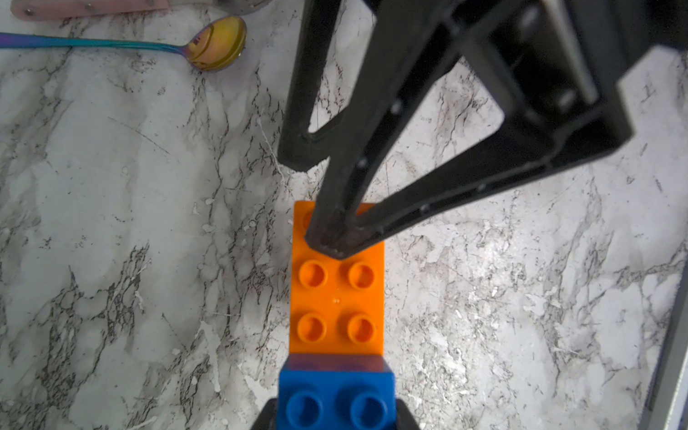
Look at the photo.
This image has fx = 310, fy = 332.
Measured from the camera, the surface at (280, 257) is 217mm away.
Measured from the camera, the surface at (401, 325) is 217mm away.
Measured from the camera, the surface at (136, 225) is 211mm away.
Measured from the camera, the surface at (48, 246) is 204mm away.
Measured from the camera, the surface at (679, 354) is 230mm away.
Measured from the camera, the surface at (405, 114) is 72mm away.
